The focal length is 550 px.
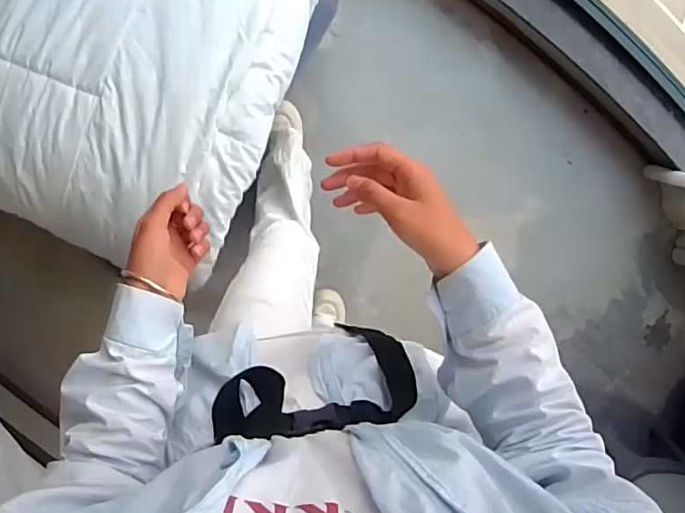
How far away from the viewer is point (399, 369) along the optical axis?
52.8 cm

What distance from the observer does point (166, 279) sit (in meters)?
0.463

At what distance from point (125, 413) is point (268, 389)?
0.452 ft

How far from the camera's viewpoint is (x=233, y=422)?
0.491 metres

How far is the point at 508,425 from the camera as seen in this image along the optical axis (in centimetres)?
42.0

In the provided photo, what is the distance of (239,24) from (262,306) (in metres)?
0.388

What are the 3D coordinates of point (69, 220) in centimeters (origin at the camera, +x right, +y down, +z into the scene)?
(-40.4, -4.7, 73.8)

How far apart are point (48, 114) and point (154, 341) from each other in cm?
42.7

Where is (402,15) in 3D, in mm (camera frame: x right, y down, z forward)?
(172, -588, 1268)

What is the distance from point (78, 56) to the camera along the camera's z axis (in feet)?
2.130

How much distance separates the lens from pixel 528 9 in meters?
1.201

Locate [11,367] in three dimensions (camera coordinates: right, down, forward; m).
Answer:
(-0.929, 0.364, 1.355)

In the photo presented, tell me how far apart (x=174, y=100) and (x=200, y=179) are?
0.116 m

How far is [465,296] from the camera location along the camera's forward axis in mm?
428

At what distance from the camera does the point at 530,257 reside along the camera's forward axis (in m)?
1.426

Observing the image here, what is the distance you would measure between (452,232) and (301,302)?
1.390 feet

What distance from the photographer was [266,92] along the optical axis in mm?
734
